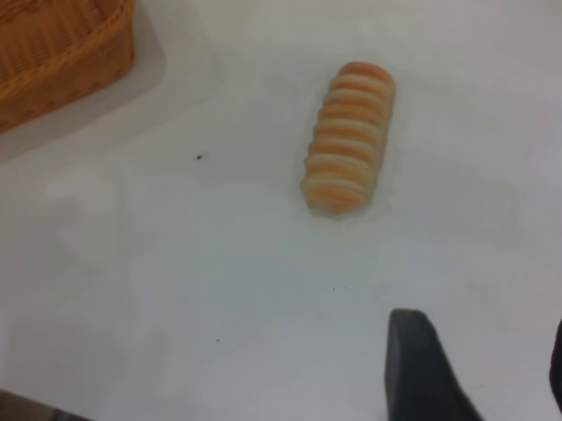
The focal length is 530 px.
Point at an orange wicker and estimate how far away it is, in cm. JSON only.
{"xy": [65, 48], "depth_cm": 52.2}
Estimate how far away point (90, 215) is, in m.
0.50
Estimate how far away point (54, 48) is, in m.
0.53
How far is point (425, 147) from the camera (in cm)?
48.7
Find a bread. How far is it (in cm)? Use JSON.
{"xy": [346, 149], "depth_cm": 44.9}
